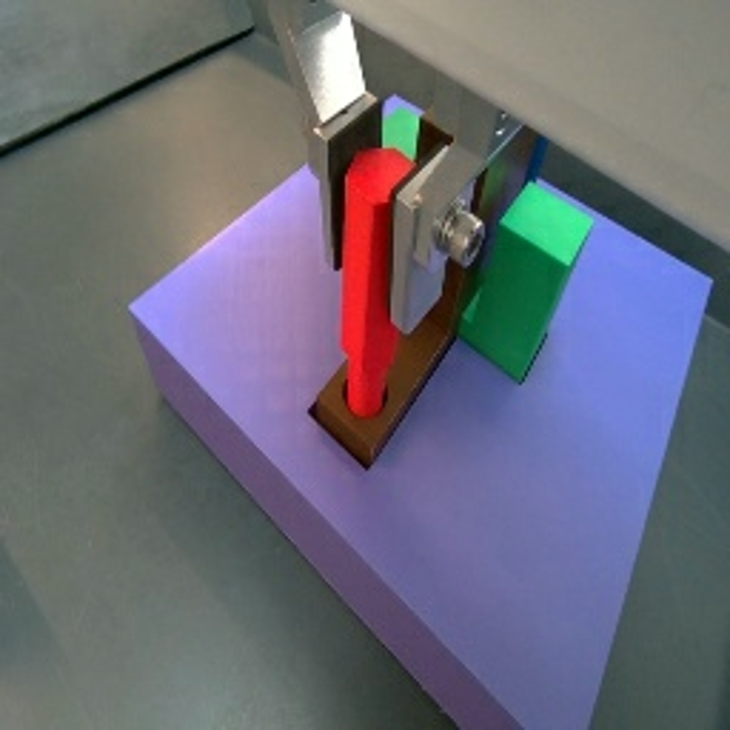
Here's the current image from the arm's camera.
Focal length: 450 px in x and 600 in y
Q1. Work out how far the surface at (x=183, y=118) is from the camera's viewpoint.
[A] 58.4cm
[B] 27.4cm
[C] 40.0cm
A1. C

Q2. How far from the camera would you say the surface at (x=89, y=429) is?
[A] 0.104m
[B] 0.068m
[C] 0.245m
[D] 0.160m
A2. C

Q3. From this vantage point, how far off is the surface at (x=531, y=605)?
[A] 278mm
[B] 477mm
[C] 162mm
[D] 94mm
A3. C

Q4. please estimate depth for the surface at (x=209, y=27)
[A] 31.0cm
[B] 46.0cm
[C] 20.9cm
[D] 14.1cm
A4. B

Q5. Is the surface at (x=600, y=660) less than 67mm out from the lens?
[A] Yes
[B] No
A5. B

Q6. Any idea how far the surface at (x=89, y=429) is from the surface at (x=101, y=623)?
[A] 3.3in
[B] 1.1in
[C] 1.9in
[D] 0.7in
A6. A

